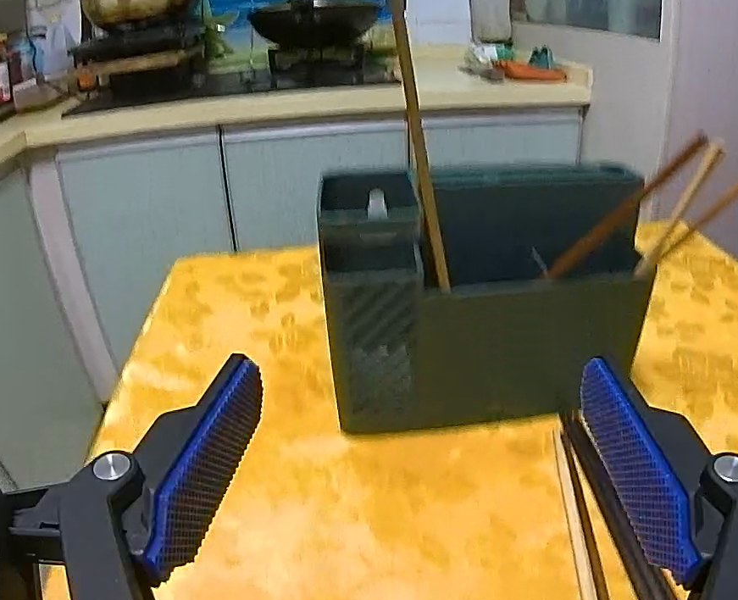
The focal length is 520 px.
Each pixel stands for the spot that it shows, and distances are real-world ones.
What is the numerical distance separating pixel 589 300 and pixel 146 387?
339 mm

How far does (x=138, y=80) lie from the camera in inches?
40.79

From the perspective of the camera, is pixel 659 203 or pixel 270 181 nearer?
pixel 659 203

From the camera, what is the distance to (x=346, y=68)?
3.784 feet

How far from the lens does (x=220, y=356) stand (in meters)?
0.434

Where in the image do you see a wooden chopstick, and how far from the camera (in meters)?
[582, 558], 0.251 meters

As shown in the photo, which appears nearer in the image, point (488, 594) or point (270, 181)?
point (488, 594)

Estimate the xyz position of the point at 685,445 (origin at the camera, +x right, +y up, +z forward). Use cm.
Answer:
(5.5, -2.8, 7.8)

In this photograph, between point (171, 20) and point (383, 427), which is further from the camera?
point (171, 20)

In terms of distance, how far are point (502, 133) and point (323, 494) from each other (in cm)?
87.0

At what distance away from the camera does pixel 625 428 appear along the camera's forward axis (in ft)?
0.292

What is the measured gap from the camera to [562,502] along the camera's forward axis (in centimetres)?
28.8

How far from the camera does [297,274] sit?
0.553 meters

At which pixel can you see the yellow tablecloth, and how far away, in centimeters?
(335, 558), 27.0 centimeters

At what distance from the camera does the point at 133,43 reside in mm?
926

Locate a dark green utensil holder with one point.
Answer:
[487, 312]

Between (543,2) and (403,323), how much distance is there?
1178mm

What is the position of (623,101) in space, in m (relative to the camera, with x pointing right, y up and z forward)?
(0.477, 0.366, 0.848)

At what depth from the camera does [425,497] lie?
1.001ft

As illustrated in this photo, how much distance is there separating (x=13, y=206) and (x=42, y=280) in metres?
0.186
